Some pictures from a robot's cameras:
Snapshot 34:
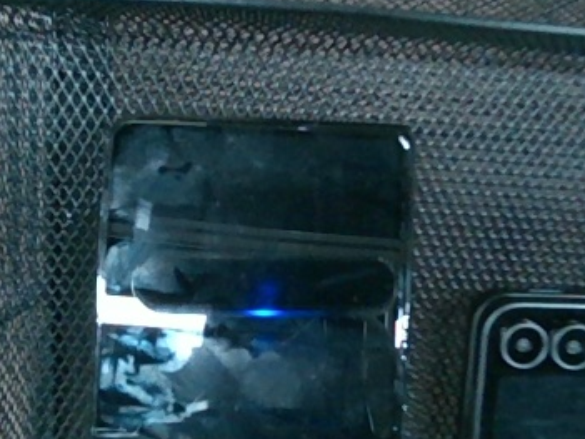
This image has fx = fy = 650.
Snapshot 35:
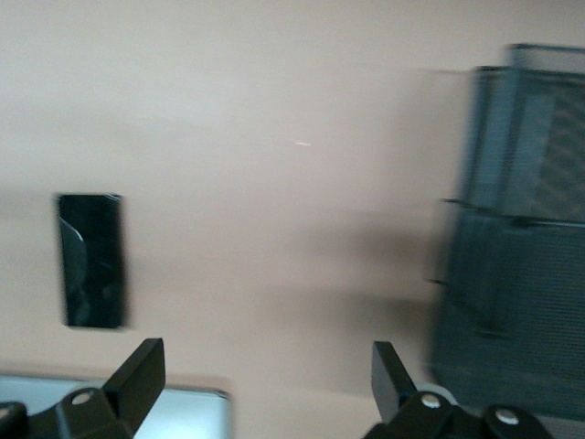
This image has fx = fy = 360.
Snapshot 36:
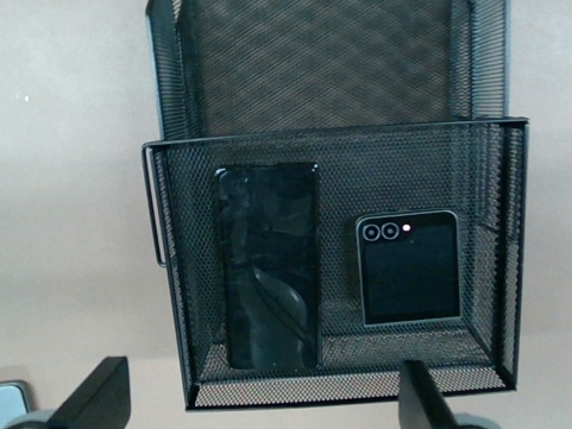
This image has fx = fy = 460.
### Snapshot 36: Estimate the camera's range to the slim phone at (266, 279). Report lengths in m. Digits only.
0.340

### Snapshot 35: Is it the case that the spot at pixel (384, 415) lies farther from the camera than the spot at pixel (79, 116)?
no

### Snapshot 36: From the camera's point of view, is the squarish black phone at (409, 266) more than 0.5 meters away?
no

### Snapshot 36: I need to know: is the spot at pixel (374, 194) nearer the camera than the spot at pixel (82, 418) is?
no

